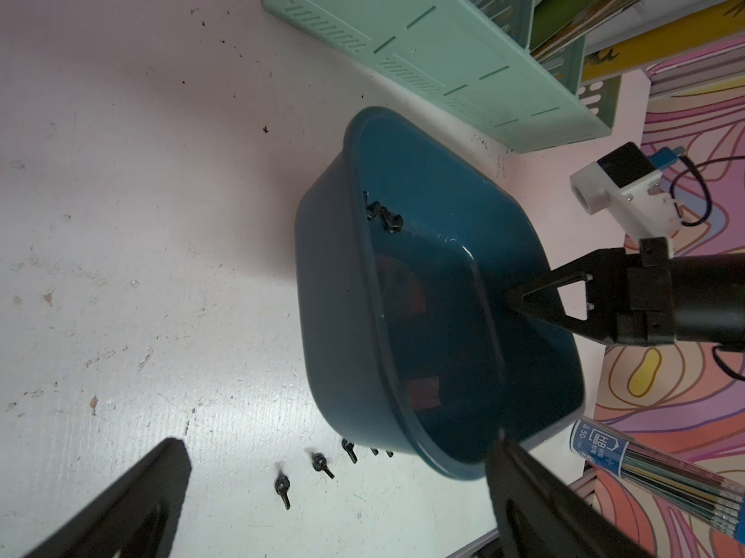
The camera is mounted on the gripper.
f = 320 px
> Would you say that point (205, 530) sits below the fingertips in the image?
yes
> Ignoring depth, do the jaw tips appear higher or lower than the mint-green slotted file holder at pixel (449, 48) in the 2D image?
lower
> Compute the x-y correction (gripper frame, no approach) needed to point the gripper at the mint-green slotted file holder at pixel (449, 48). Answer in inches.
3.1 inches right / 4.8 inches up
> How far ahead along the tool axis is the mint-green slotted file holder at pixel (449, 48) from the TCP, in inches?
around 7.9 inches
